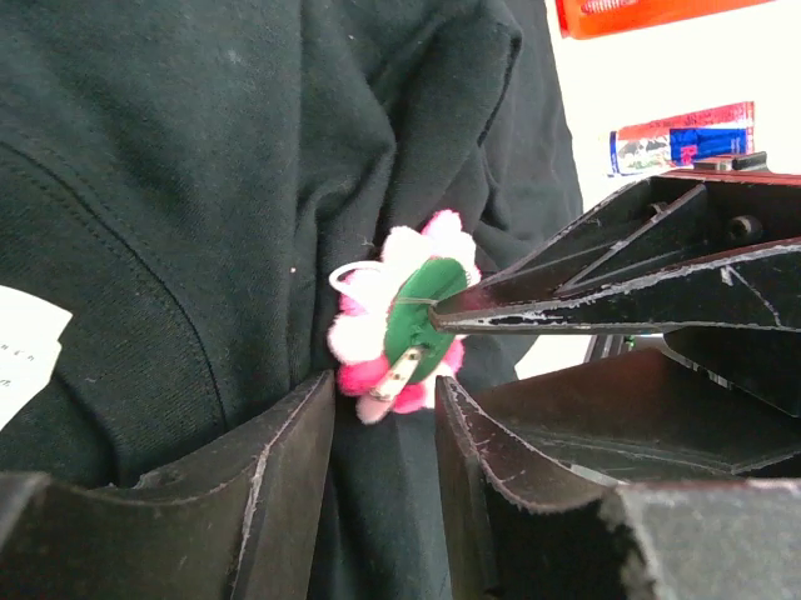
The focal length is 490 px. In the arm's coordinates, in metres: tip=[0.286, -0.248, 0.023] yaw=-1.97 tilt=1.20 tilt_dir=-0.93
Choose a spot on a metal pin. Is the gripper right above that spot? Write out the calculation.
Metal pin: at (402, 373)
Going straight down, the gripper lands at: (381, 384)
Error right in the picture ≈ 0.003 m
Error up in the picture ≈ 0.003 m
Picture right, in the arm's axes = (cos(yaw), sin(yaw)) = (cos(-1.97), sin(-1.97)) = (-0.389, -0.921)
Picture up, in the arm's axes = (-sin(yaw), cos(yaw)) = (0.921, -0.389)
Move = error right × picture right + error up × picture up = 0.003 × (-0.389, -0.921) + 0.003 × (0.921, -0.389) = (0.002, -0.004) m
New position = tip + move = (0.286, -0.248) + (0.002, -0.004) = (0.288, -0.252) m
Length of the move = √(0.002² + (-0.004)²) = 0.004 m
Lined up (within 0.02 m)? 0.004 < 0.02, so yes
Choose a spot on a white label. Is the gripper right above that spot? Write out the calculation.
White label: at (25, 344)
Going straight down, the gripper lands at: (381, 384)
Error right in the picture ≈ -0.086 m
Error up in the picture ≈ 0.011 m
Picture right, in the arm's axes = (cos(yaw), sin(yaw)) = (cos(-1.97), sin(-1.97)) = (-0.389, -0.921)
Picture up, in the arm's axes = (-sin(yaw), cos(yaw)) = (0.921, -0.389)
Move = error right × picture right + error up × picture up = -0.086 × (-0.389, -0.921) + 0.011 × (0.921, -0.389) = (0.044, 0.075) m
New position = tip + move = (0.286, -0.248) + (0.044, 0.075) = (0.330, -0.173) m
Length of the move = √(0.044² + 0.075²) = 0.087 m
Lined up (within 0.02 m)? 0.087 ≥ 0.02, so no
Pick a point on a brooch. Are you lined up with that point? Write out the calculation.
Brooch: at (407, 313)
Going straight down, the gripper lands at: (381, 384)
Error right in the picture ≈ 0.002 m
Error up in the picture ≈ 0.021 m
Picture right, in the arm's axes = (cos(yaw), sin(yaw)) = (cos(-1.97), sin(-1.97)) = (-0.389, -0.921)
Picture up, in the arm's axes = (-sin(yaw), cos(yaw)) = (0.921, -0.389)
Move = error right × picture right + error up × picture up = 0.002 × (-0.389, -0.921) + 0.021 × (0.921, -0.389) = (0.019, -0.010) m
New position = tip + move = (0.286, -0.248) + (0.019, -0.010) = (0.305, -0.258) m
Length of the move = √(0.019² + (-0.010)²) = 0.021 m
Lined up (within 0.02 m)? 0.021 ≥ 0.02, so no
